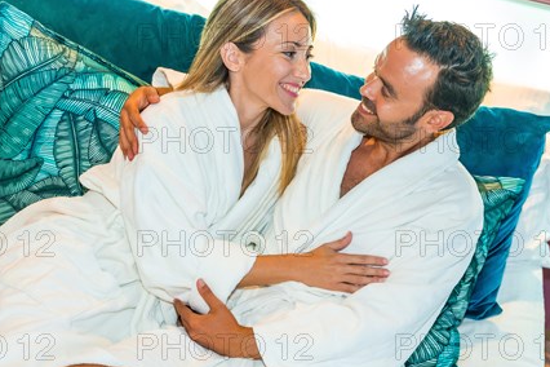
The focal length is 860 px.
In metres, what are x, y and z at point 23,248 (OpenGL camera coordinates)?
(-0.50, -0.13, -1.72)

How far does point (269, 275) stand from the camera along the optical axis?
5.60ft

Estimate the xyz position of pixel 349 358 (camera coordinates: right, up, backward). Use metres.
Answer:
(0.14, -0.33, -1.62)

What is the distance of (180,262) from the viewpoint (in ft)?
5.47

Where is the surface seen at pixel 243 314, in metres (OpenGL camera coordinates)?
(-0.07, -0.27, -1.76)

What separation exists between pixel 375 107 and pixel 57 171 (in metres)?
0.75

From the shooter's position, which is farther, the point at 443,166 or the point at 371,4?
the point at 371,4

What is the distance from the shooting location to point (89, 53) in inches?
80.3

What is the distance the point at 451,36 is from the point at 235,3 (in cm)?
43

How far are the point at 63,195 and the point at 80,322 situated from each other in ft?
1.46

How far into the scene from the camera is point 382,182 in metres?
1.79

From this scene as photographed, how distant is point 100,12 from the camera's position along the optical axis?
216cm

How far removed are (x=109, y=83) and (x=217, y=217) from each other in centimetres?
45

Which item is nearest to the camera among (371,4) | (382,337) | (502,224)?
(382,337)

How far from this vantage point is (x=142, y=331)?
1692mm

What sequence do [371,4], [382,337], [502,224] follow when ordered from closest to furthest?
[382,337]
[502,224]
[371,4]

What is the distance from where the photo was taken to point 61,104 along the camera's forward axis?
1.98 meters

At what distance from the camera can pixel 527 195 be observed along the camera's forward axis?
84.2 inches

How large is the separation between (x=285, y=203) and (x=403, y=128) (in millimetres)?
296

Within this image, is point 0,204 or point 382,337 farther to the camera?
point 0,204

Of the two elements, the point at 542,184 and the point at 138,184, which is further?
the point at 542,184

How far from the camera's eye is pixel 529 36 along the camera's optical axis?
241cm

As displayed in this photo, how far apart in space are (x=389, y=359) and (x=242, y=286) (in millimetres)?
323
